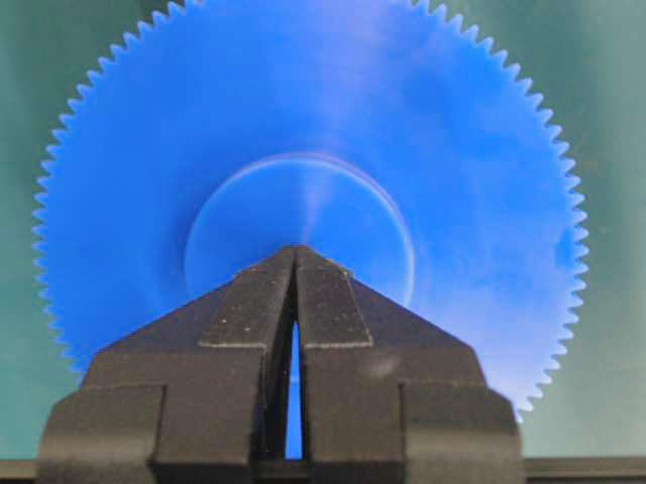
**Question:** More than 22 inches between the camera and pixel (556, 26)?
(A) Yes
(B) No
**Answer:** B

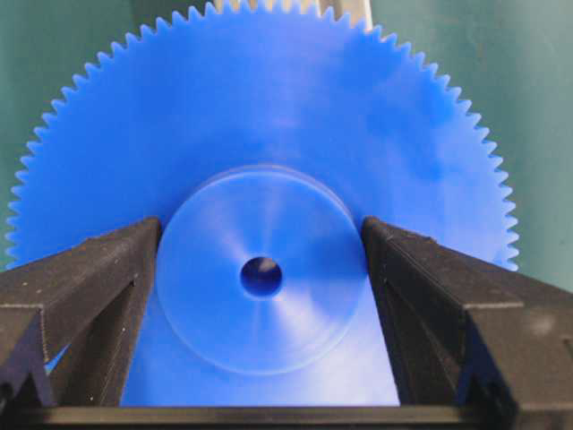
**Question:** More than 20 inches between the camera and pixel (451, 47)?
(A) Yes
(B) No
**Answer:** B

